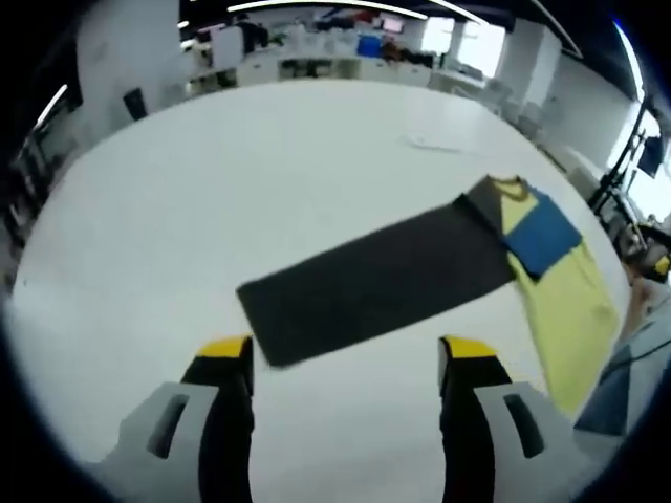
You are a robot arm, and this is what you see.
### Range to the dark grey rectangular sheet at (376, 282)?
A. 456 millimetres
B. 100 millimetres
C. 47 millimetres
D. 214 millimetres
D

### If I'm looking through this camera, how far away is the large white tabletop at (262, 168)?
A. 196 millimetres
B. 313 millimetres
B

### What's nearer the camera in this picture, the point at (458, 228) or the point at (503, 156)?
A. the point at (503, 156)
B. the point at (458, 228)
B

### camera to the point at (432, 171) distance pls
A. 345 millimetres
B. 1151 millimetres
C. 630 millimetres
A

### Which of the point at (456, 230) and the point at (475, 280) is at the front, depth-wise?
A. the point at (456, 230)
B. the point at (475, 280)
B

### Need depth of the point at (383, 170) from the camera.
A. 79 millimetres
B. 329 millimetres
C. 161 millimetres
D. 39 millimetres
B

